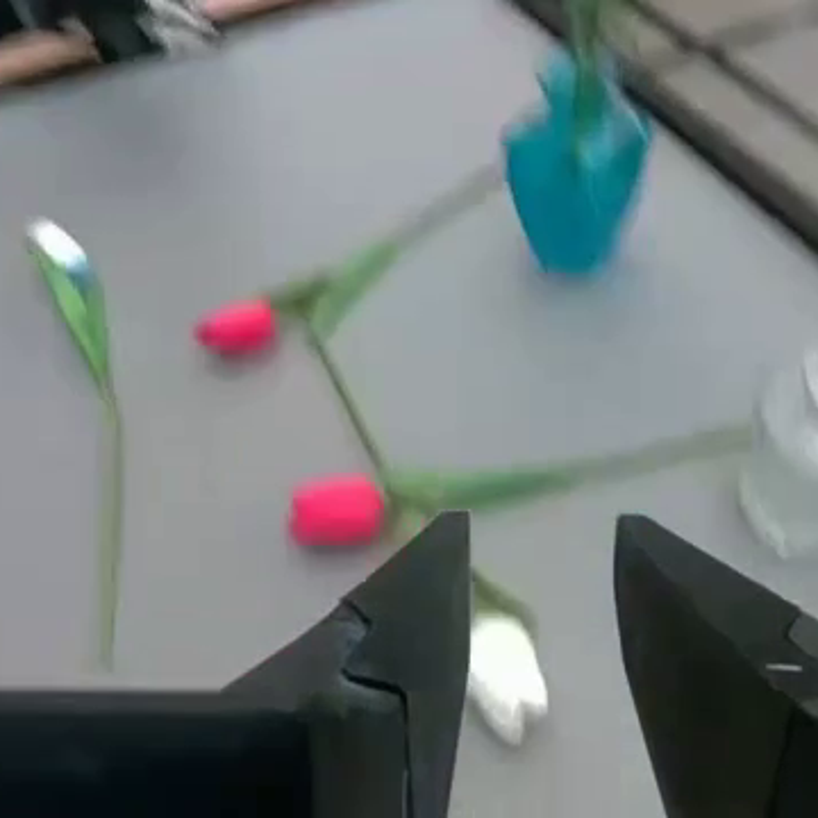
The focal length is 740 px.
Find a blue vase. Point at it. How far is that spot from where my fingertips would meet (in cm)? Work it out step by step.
Where the fingertips would meet: pixel (550, 537), depth ≈ 10.9 cm
Blue vase: pixel (573, 167), depth ≈ 41.1 cm
Forward = object depth − fingertip depth = 41.1 − 10.9 = 30.2 cm
Right of the fingertips ≈ 4.3 cm
Down from the fingertips ≈ -15.6 cm
Total distance = √(forward² + right² + down²) = √(30.2² + 4.3² + (-15.6)²) = 34.3 cm
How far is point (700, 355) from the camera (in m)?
0.430
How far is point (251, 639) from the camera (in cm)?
34.7
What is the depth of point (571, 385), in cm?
42.6
